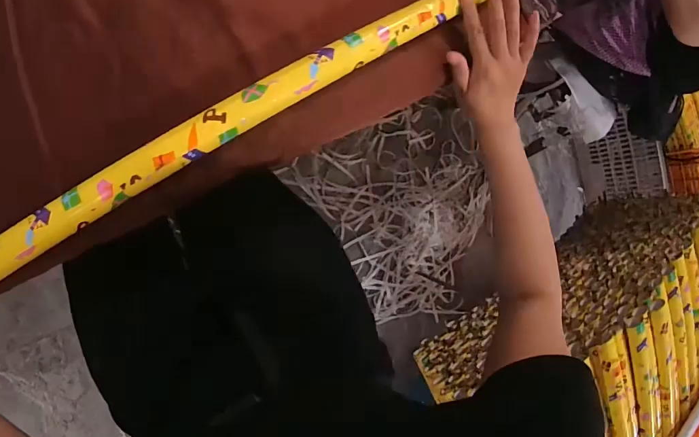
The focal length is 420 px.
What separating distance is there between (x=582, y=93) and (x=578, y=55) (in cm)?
8.6

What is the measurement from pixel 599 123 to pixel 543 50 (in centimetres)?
21.6

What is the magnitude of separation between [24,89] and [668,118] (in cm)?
119.3

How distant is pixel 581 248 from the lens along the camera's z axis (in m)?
0.81

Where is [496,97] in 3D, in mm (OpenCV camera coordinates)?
(153, -117, 394)

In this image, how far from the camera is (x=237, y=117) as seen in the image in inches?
11.81

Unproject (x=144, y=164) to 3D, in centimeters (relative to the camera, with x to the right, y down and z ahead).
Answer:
(-14.9, -3.7, 27.7)

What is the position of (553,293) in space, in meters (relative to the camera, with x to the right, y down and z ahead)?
(0.206, 0.080, 0.380)

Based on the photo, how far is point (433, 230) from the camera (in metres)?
1.21

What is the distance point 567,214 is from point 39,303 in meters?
1.77

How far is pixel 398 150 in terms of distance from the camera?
1.22 meters

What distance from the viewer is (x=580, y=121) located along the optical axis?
828 millimetres

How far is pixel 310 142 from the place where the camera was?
360mm

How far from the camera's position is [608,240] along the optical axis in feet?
2.52

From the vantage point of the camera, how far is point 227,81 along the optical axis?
1.061 feet

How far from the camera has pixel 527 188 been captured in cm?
41.2
